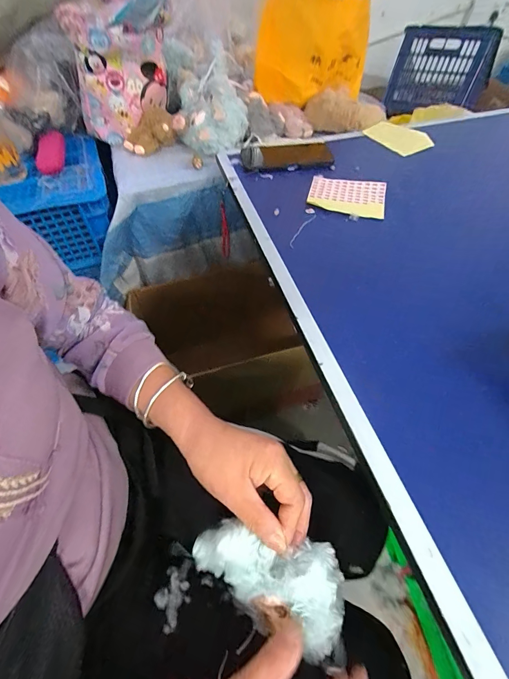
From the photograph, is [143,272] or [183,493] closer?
[183,493]

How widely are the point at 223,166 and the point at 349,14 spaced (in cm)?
32.2

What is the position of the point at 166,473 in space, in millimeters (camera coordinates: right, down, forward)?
(-103, 154, 371)

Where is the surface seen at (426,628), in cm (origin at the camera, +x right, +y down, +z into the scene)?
(30.3, 51.1, 60.0)

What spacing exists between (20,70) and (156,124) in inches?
11.75

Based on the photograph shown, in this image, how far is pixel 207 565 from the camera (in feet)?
0.963

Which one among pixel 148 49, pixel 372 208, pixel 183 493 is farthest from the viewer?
pixel 148 49

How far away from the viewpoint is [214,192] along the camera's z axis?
0.630 metres

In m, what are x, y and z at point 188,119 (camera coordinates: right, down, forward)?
(-0.140, -0.461, 0.645)

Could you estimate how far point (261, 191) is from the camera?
21.60 inches

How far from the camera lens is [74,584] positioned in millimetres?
287

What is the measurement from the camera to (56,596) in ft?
0.935

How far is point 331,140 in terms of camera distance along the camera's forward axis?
0.672 m

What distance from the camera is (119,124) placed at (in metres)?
0.647

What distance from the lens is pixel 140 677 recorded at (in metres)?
0.303

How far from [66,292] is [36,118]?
1.844 feet

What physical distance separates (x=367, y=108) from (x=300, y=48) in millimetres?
178

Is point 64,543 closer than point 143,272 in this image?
Yes

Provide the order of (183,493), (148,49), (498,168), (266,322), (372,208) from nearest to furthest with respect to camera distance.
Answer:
(183,493) → (372,208) → (148,49) → (498,168) → (266,322)

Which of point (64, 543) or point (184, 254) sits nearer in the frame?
point (64, 543)

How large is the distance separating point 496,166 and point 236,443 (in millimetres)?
764

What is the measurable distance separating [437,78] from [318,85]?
1129 mm

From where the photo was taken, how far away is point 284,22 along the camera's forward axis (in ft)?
2.019
